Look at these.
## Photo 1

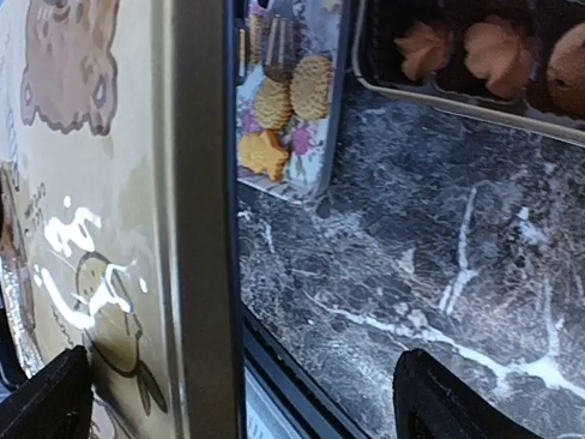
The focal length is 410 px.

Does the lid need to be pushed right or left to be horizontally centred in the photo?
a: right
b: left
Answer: a
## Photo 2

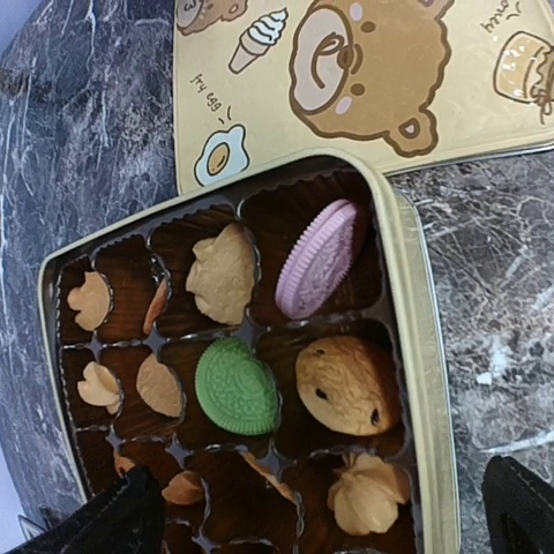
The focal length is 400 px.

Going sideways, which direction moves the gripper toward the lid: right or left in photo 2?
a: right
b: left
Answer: a
